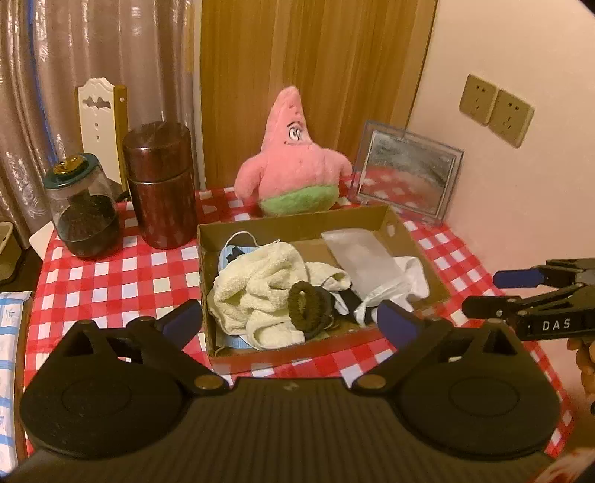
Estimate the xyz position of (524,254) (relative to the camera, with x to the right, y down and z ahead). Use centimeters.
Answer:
(44.6, 3.7, 38.7)

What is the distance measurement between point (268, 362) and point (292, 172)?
294mm

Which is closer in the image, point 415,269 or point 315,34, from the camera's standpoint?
point 415,269

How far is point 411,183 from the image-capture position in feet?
1.75

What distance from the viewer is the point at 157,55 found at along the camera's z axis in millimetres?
940

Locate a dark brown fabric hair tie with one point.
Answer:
(308, 306)

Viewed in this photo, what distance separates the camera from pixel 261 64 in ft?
1.43

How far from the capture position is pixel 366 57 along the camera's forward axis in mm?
481

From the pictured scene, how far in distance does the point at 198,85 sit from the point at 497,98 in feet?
1.86

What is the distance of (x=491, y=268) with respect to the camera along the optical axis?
1.546ft

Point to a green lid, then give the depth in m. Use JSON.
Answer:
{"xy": [89, 168], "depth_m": 0.337}

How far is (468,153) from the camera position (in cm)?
48.6

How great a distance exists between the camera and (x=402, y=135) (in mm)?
501

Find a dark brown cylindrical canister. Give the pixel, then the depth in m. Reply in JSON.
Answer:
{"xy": [160, 185], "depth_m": 0.373}

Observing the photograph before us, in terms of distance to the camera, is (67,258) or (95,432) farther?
(67,258)

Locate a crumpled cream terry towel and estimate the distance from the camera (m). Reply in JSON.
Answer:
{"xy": [257, 282], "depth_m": 0.317}

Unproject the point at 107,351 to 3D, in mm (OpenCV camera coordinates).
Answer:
(-54, 34, 64)

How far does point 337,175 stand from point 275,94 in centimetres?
19.9

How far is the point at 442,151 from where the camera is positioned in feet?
1.61

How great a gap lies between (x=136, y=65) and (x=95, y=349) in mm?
1349

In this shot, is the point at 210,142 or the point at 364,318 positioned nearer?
the point at 364,318
